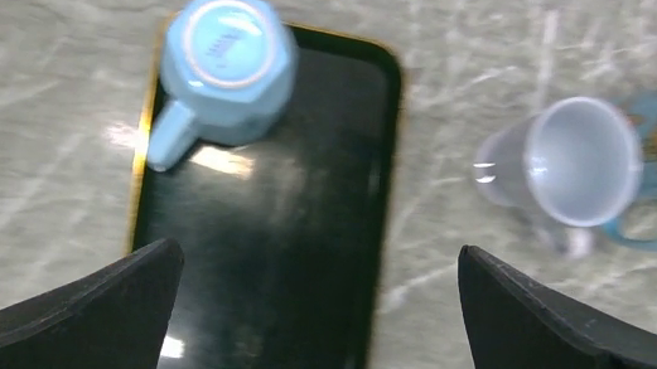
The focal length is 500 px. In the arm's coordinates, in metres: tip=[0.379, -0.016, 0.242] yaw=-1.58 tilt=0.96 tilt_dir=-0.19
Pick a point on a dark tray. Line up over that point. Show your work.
Dark tray: pixel (276, 218)
Spot straight below the gripper: (256, 235)
Gap right in the image ≈ 0.015 m
Gap up in the image ≈ 0.012 m
Image right, in the arm's axes = (cos(yaw), sin(yaw)) = (cos(-1.58), sin(-1.58)) = (-0.009, -1.000)
Image up, in the arm's axes = (-sin(yaw), cos(yaw)) = (1.000, -0.009)
Move = gap right * image right + gap up * image up = 0.015 * (-0.009, -1.000) + 0.012 * (1.000, -0.009) = (0.012, -0.015) m
Target = tip + move = (0.379, -0.016) + (0.012, -0.015) = (0.391, -0.031) m
Distance to move = sqrt(0.012^2 + (-0.015)^2) = 0.019 m
Lined up to begin with (within 0.02 m)? 0.019 < 0.02, so yes
